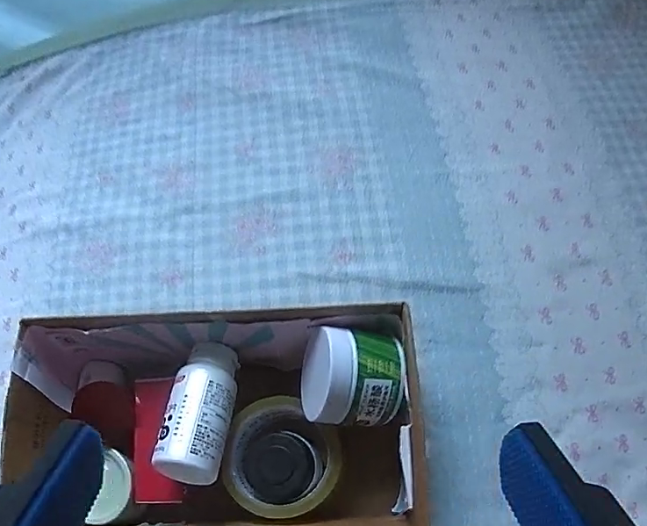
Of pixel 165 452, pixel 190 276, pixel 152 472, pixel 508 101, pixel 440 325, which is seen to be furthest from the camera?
pixel 508 101

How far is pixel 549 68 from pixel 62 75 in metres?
0.635

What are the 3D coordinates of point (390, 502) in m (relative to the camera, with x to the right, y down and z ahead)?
(0.053, 0.183, 0.383)

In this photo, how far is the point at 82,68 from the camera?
0.660 m

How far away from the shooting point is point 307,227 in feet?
1.661

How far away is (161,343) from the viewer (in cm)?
41.8

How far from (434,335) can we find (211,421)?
20.1cm

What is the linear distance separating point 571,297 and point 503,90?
24.7cm

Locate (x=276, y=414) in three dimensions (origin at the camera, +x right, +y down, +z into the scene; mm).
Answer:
(-35, 114, 397)

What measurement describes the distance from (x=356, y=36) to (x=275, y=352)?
16.03 inches

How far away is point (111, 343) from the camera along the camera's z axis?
41.1 cm

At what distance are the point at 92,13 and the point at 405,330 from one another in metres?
0.929

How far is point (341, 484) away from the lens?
0.395 metres

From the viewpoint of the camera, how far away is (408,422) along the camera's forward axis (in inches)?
13.73

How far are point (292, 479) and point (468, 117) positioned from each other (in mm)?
400

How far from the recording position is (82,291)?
0.505m

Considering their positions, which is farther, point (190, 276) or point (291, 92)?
point (291, 92)

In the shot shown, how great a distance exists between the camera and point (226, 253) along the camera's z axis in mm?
505

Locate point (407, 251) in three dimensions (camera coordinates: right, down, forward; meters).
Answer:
(0.076, -0.010, 0.485)

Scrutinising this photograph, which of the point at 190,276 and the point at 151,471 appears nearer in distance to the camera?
the point at 151,471

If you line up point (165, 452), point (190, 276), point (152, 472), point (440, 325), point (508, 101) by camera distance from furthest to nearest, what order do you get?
point (508, 101)
point (190, 276)
point (440, 325)
point (152, 472)
point (165, 452)

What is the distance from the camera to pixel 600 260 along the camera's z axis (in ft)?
1.506

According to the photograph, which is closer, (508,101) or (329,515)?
(329,515)
